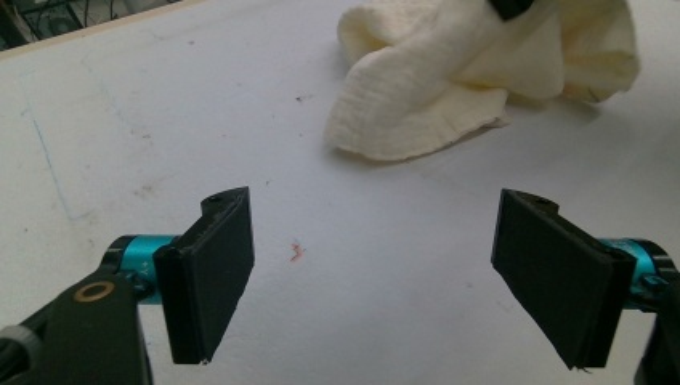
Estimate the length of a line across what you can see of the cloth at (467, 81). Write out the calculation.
True span ≈ 18.5 cm
Edge pixels: (345, 81), (634, 81)
Apparent span = 634 - 345 = 289 px
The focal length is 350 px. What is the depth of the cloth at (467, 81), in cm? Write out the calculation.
Distance from the camera = focal length * true span / apparent span = 350 * 18.5 / 289 = 22.4 cm
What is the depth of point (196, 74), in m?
0.303
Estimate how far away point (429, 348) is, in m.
0.149
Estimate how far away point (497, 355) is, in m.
0.146
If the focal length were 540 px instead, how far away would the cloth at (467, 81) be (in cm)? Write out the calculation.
Distance from the camera = focal length * true span / apparent span = 540 * 18.5 / 289 = 34.6 cm
